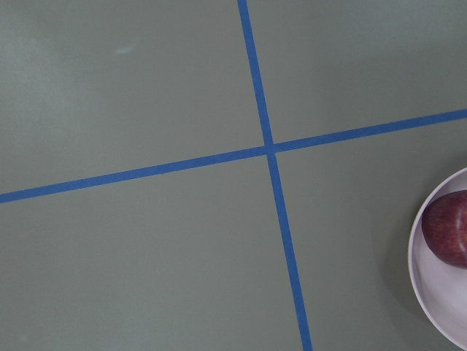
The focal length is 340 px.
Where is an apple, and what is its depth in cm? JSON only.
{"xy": [445, 216], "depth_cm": 31.8}
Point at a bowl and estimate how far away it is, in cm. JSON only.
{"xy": [438, 283], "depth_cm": 35.8}
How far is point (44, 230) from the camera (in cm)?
37.8
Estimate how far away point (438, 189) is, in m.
0.340
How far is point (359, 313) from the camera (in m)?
0.364
